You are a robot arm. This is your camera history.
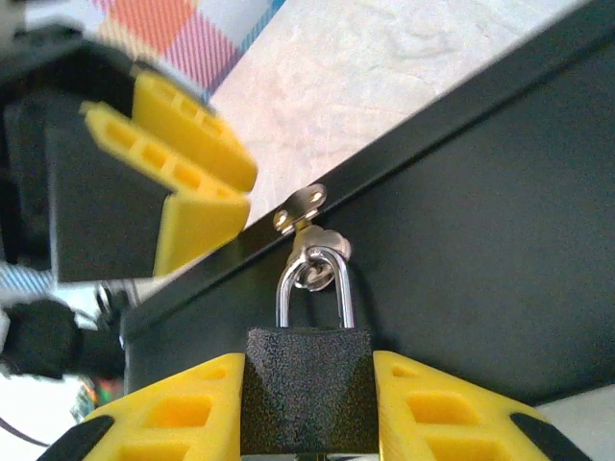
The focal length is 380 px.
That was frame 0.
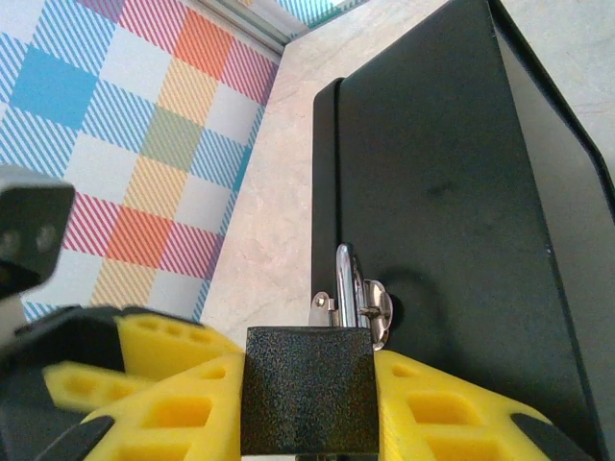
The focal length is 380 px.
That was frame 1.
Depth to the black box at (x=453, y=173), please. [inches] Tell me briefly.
Close to 4.6 in.
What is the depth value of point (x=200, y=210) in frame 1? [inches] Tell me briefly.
It's 26.8 in away.
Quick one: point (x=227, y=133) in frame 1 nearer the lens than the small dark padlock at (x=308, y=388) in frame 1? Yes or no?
No.
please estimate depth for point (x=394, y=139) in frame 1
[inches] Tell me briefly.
About 5.6 in from the camera.
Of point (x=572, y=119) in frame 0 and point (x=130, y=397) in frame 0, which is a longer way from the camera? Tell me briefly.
The farther one is point (x=572, y=119) in frame 0.
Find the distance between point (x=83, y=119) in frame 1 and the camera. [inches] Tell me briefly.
It's 22.0 in away.
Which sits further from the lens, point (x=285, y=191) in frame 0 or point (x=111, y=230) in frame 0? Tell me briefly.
Point (x=285, y=191) in frame 0, it's more distant.
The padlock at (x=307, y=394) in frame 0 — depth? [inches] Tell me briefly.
3.4 in from the camera.
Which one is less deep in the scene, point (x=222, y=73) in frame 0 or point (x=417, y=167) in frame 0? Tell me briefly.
The closer one is point (x=417, y=167) in frame 0.
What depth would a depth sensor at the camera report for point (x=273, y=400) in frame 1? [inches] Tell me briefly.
I'd say 3.3 in.
